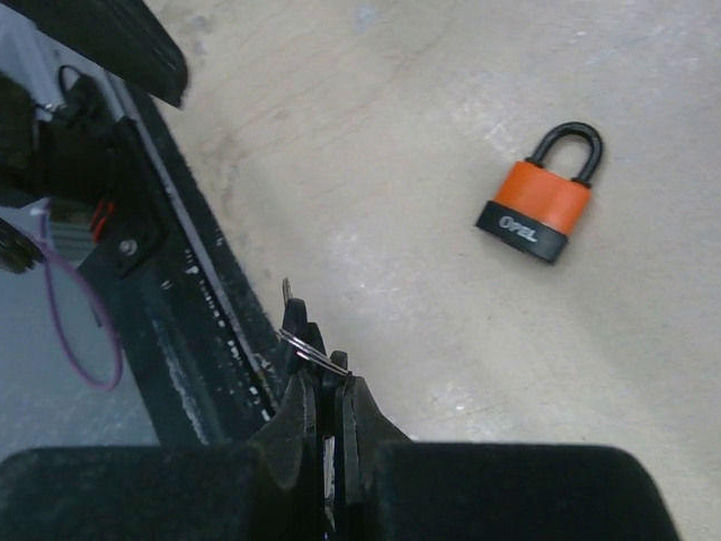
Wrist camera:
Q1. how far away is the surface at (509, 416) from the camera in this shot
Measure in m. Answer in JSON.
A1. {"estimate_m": 0.278}

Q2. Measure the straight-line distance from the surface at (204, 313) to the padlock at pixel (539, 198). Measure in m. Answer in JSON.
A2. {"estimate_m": 0.260}

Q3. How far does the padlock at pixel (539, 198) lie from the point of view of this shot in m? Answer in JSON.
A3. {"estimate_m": 0.254}

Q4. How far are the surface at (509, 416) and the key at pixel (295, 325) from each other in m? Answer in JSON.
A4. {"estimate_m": 0.182}

